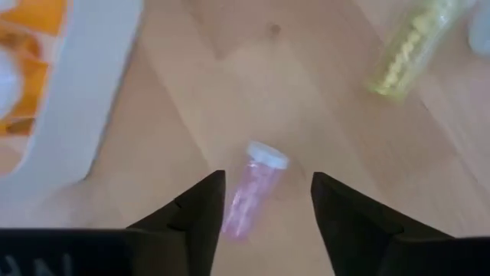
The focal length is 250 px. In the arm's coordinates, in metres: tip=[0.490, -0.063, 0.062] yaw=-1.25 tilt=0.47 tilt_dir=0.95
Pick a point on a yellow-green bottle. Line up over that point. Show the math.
Yellow-green bottle: pixel (432, 15)
Spot straight below the gripper: (288, 171)
Offset right in the image ~ 0.079 m
Offset up in the image ~ 0.085 m
Image right, in the arm's axes = (cos(yaw), sin(yaw)) = (cos(-1.25), sin(-1.25)) = (0.315, -0.949)
Image up, in the arm's axes = (-sin(yaw), cos(yaw)) = (0.949, 0.315)
Move = offset right * image right + offset up * image up = 0.079 * (0.315, -0.949) + 0.085 * (0.949, 0.315) = (0.106, -0.048) m
New position = tip + move = (0.490, -0.063) + (0.106, -0.048) = (0.596, -0.111) m
Length of the move = sqrt(0.106**2 + (-0.048)**2) = 0.116 m
Lined up before the move (within 0.02 m)? 0.116 >= 0.02, so no
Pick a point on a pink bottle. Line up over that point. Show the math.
Pink bottle: pixel (268, 161)
Spot straight below the gripper: (288, 171)
Offset right in the image ~ -0.014 m
Offset up in the image ~ 0.007 m
Image right, in the arm's axes = (cos(yaw), sin(yaw)) = (cos(-1.25), sin(-1.25)) = (0.315, -0.949)
Image up, in the arm's axes = (-sin(yaw), cos(yaw)) = (0.949, 0.315)
Move = offset right * image right + offset up * image up = -0.014 * (0.315, -0.949) + 0.007 * (0.949, 0.315) = (0.002, 0.015) m
New position = tip + move = (0.490, -0.063) + (0.002, 0.015) = (0.492, -0.048) m
Length of the move = sqrt(0.002**2 + 0.015**2) = 0.015 m
Lined up before the move (within 0.02 m)? 0.015 < 0.02, so yes
